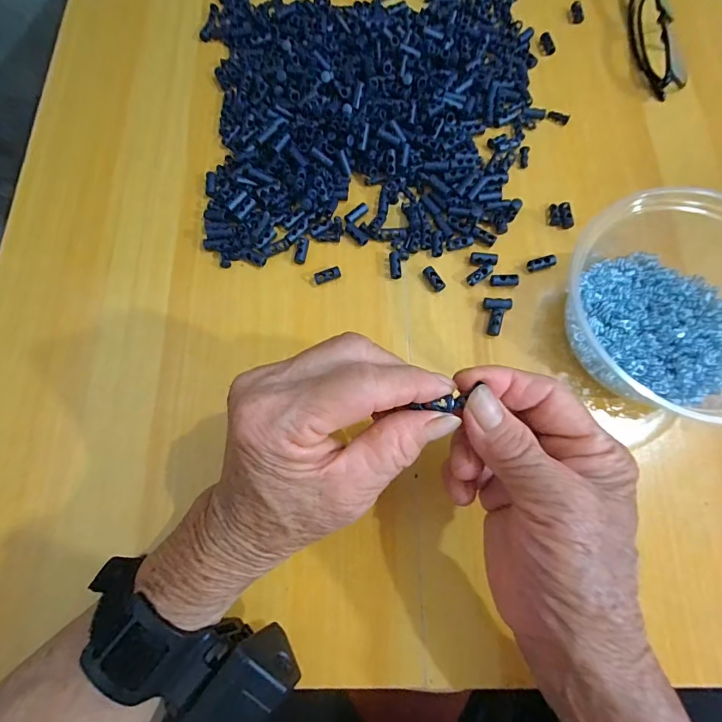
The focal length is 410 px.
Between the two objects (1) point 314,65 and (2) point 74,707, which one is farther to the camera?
(1) point 314,65

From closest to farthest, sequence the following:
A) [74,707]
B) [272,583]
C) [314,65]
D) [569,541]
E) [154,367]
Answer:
[569,541] < [74,707] < [272,583] < [154,367] < [314,65]

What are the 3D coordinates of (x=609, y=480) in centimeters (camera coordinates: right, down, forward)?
(10.4, 5.0, 17.3)

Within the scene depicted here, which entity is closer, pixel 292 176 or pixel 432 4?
pixel 292 176

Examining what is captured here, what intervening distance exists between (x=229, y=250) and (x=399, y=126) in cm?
15.7

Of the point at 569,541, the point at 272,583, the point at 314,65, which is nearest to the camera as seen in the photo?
the point at 569,541

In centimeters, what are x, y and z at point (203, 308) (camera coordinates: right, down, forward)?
(-11.0, -3.7, 28.9)

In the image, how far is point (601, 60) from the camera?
348mm

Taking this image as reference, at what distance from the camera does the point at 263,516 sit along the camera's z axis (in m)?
0.169

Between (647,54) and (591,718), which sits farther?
(647,54)

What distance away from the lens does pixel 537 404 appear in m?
0.187

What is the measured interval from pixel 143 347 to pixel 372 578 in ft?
0.693

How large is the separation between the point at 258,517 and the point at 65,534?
0.166m

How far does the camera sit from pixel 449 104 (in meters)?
0.317

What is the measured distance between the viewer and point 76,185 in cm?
31.8

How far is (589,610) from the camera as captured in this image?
154 millimetres

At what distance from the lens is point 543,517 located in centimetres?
15.9

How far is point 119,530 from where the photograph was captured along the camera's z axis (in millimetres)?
248

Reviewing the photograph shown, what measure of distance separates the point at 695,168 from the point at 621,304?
150 mm

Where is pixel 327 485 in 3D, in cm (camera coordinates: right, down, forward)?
(-1.3, 5.0, 16.5)

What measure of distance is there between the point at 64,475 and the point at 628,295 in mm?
380

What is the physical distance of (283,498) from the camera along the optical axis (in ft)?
0.538

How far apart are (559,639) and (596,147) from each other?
340 millimetres
